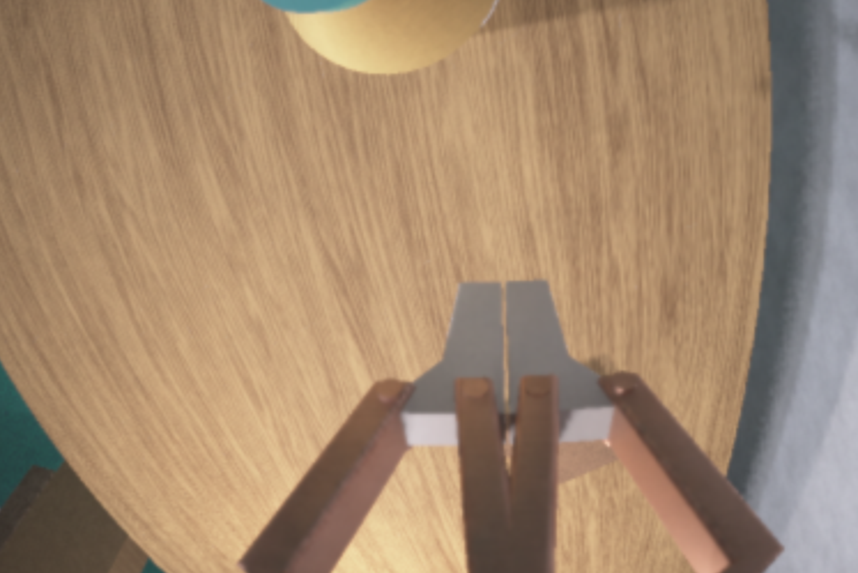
Quick one: lateral offset from the jaws to the spot at pixel 590,217? Answer: Roughly 6 cm right.
how far left right up down to get on the spot at pixel 47,28 Answer: 34 cm left and 7 cm up, roughly.
I want to know the distance between the gripper fingertips and the spot at pixel 111,272. Answer: Estimated at 39 cm.
What forward distance along the gripper's axis separates the fingertips from the spot at pixel 590,217? Answer: Still 19 cm.
For this image, determine the depth of the spot at pixel 47,28. Answer: Looks like 27 cm.
